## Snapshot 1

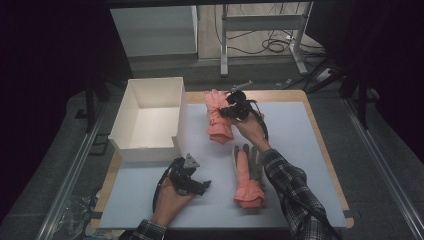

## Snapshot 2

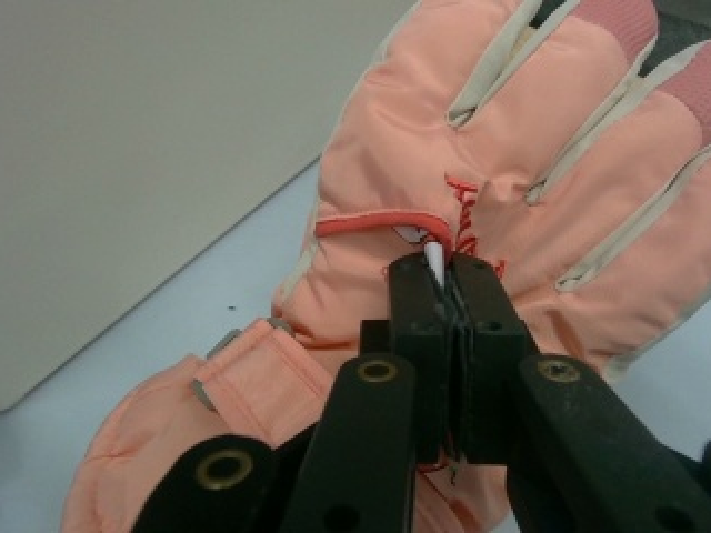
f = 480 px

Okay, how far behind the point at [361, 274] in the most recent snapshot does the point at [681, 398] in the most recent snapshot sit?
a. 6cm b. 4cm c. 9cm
a
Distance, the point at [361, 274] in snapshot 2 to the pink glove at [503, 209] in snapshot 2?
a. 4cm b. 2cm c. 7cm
a
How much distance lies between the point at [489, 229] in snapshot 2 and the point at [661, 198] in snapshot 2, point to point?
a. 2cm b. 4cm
b
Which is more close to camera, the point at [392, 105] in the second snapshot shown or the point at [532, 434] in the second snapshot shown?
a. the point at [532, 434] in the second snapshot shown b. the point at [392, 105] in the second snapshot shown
a
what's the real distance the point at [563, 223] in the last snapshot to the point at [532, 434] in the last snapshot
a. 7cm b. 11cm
a
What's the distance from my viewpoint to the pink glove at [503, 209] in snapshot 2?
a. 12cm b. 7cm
a
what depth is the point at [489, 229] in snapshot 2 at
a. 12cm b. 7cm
a
